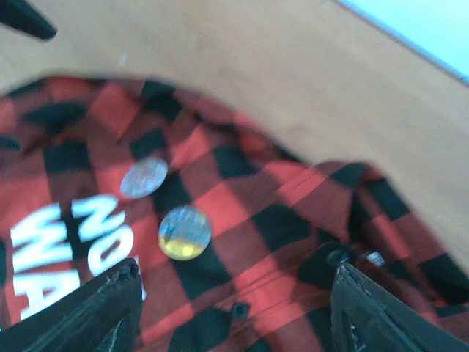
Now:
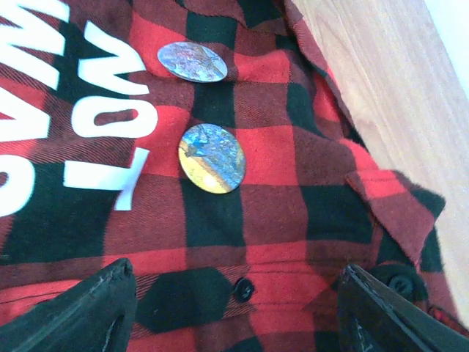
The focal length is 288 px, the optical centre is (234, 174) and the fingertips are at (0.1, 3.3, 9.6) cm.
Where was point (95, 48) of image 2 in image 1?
[81, 216]
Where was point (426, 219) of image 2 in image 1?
[342, 197]
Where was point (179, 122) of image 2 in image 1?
[150, 224]
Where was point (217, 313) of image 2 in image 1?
[223, 336]
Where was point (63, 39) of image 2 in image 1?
[64, 225]
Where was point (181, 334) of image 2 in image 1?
out of view
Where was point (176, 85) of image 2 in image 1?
[139, 202]
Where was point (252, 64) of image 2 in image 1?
[183, 150]
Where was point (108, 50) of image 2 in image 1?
[90, 211]
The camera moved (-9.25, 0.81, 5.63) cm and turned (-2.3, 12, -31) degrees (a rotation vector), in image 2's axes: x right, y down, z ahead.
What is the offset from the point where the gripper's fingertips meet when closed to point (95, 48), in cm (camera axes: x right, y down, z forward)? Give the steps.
In image 1: (81, 216)
Lens distortion: small
Without the rotation = (81, 216) rotated by (2.3, -12, 31) degrees = (-1, 95)
Shift in x = -1 - 95 = -96 px
Pixels from centre = -1 - 234 = -235 px
Depth = (focal length * move right - pixels from centre * move ahead) / shift = (288 * (-9.25) - (-235) * 5.63) / (-96) = (-2664 - (-1323.05)) / (-96) = -1340.95 / (-96) = 14.0 cm
Right of the camera = (x - centre x) * depth / focal length = (95 - 234) * 14.0 / 288 = -6.8 cm
Down from the camera = (y - centre y) * depth / focal length = (48 - 174) * 14.0 / 288 = -6.1 cm
From the fingertips = (right, down, depth) - fingertips = (-6.8, -6.1, 14.0) - (0.1, 3.3, 9.6) = (-6.9, -9.4, 4.4) cm
Between the fingers? no
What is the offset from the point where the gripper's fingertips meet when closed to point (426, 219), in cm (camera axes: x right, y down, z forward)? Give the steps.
In image 1: (342, 197)
Lens distortion: small
Without the rotation = (342, 197) rotated by (2.3, -12, 31) degrees = (257, 219)
Shift in x = 257 - 426 = -169 px
Pixels from centre = 257 - 234 = 23 px
Depth = (focal length * move right - pixels from centre * move ahead) / shift = (288 * (-9.25) - 23 * 5.63) / (-169) = (-2664 - 129.49) / (-169) = -2793.49 / (-169) = 16.5 cm
Right of the camera ~ 11.2 cm
Down from the camera ~ 2.6 cm
From the fingertips = (right, down, depth) - fingertips = (11.2, 2.6, 16.5) - (0.1, 3.3, 9.6) = (11.1, -0.7, 6.9) cm
Between the fingers? no
